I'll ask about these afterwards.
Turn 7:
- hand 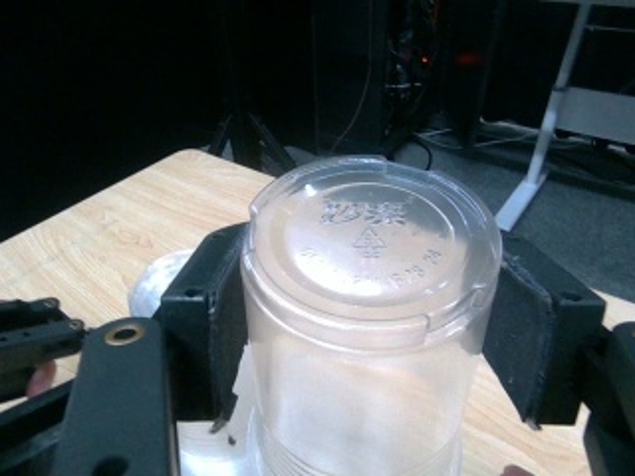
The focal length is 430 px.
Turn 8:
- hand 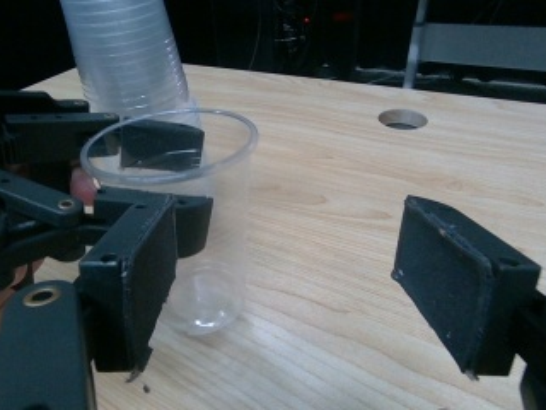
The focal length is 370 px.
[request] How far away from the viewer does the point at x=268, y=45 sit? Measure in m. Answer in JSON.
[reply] {"result_m": 1.53}
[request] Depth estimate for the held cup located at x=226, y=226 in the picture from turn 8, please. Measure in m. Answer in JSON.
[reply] {"result_m": 0.16}
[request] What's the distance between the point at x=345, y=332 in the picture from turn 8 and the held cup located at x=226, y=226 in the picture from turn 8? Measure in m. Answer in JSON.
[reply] {"result_m": 0.10}
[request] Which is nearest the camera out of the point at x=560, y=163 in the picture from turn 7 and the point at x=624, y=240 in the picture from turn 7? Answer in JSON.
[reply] {"result": "point at x=624, y=240 in the picture from turn 7"}
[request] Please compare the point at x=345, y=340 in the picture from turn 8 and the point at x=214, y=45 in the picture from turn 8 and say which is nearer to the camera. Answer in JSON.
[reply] {"result": "point at x=345, y=340 in the picture from turn 8"}
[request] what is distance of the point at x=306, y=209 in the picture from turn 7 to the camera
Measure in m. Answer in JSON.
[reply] {"result_m": 0.09}
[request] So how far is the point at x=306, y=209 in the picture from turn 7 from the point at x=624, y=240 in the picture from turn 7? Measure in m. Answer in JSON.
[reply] {"result_m": 1.61}
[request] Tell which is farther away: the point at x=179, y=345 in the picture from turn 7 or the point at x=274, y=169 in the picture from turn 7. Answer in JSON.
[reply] {"result": "point at x=274, y=169 in the picture from turn 7"}
